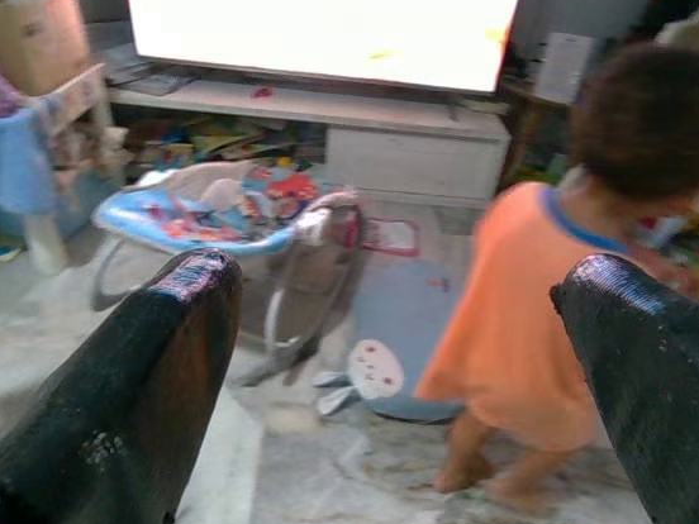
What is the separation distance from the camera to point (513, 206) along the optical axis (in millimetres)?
635

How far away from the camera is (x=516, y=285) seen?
62.7 centimetres

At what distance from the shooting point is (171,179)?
1160mm

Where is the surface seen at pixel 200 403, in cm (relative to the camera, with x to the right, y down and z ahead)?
(-2.4, 2.3, 8.5)

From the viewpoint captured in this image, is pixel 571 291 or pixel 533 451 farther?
pixel 533 451

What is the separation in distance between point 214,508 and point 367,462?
10.97 inches

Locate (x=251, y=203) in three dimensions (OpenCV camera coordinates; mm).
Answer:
(-255, -154, 1340)

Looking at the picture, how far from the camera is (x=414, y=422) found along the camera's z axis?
1038 millimetres

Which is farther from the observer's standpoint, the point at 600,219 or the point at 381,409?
the point at 381,409

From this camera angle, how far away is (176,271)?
8.6 cm

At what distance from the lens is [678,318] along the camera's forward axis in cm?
7.1

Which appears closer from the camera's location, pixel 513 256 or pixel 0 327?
pixel 513 256

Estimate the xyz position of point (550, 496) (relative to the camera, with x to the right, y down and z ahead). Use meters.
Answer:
(0.369, 0.432, 0.937)

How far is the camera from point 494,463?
97.8 cm

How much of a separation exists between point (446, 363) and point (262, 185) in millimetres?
799

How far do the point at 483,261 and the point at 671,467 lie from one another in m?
0.611

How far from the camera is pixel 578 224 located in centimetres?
57.1

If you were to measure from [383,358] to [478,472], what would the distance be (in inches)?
11.06

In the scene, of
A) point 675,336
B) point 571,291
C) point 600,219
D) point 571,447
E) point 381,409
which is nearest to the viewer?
point 675,336

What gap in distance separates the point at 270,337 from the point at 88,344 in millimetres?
934

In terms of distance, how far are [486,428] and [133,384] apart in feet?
2.772

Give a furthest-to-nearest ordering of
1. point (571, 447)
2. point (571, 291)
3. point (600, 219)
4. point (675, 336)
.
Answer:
point (571, 447) > point (600, 219) > point (571, 291) > point (675, 336)

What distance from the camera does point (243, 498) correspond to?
2.943 feet
